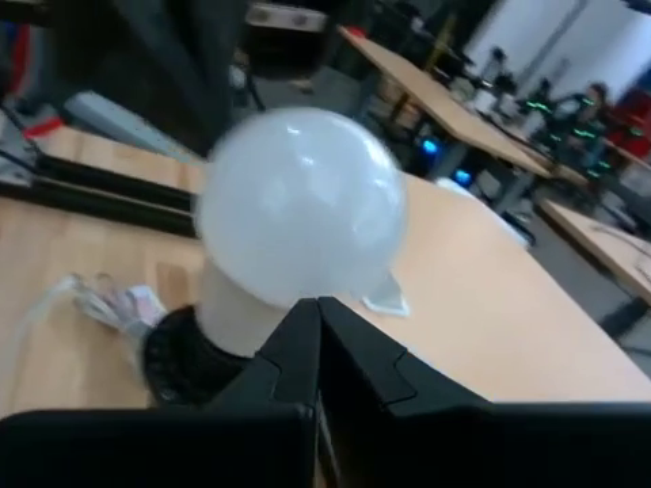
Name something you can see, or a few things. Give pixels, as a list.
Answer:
- paler collar (247,315)

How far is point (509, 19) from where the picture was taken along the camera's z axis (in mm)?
3892

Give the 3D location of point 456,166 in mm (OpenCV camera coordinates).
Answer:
(773, -466, 2717)

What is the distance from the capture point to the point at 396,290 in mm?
659

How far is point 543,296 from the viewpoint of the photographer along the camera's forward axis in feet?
3.269

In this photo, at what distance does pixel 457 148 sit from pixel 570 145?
100.5cm

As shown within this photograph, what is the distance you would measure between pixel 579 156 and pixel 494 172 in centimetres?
57.2

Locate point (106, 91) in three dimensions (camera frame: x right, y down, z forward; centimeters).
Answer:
(-8.1, -5.7, 15.6)

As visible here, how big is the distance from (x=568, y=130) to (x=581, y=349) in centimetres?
269.5

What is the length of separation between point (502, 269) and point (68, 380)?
90.0 cm

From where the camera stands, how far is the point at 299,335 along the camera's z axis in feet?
0.268

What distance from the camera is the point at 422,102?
8.707 ft

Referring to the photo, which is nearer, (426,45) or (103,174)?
(103,174)

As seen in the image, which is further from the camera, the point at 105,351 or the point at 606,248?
the point at 606,248

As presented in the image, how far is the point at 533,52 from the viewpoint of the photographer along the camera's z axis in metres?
3.990

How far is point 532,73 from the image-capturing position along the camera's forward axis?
13.320 ft

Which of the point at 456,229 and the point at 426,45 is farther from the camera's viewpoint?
the point at 426,45

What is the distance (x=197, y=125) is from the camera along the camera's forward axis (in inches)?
5.51
